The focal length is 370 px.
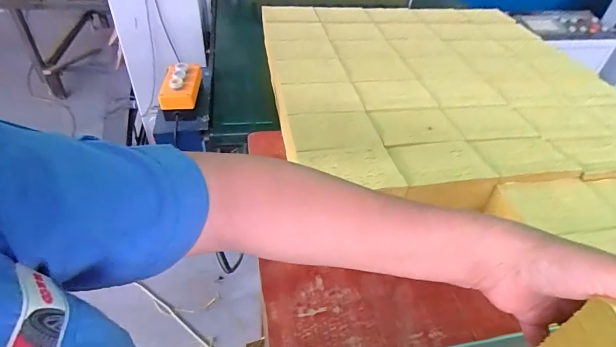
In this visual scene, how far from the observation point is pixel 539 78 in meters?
0.938

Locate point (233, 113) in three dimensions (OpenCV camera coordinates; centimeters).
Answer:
(-19.5, -15.7, 97.7)

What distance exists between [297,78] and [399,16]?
21.13 inches

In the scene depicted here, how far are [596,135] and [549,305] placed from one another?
62.2cm

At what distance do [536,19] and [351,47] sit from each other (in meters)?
1.425

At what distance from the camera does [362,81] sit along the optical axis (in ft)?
2.782

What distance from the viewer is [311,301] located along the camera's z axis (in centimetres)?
56.0

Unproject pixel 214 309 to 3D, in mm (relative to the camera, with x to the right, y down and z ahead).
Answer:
(-355, 516, 1422)

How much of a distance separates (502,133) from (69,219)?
2.390ft

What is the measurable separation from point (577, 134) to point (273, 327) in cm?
69.2

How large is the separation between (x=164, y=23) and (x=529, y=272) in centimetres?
137.1

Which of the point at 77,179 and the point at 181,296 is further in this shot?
the point at 181,296

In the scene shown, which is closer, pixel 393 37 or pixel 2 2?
pixel 393 37

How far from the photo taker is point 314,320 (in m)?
0.538

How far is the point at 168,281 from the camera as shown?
1497 millimetres

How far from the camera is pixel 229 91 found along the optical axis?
1016mm

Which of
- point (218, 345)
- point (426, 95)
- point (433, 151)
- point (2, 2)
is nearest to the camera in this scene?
point (433, 151)

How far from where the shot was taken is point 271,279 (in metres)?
0.582

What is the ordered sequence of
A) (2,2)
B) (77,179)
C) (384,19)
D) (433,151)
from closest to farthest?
(77,179), (433,151), (384,19), (2,2)

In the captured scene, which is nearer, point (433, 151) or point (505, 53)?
point (433, 151)

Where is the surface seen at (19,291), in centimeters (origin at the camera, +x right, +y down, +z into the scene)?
(-15.0, 6.1, 19.4)

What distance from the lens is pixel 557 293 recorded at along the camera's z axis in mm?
244

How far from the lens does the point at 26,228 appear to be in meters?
0.200
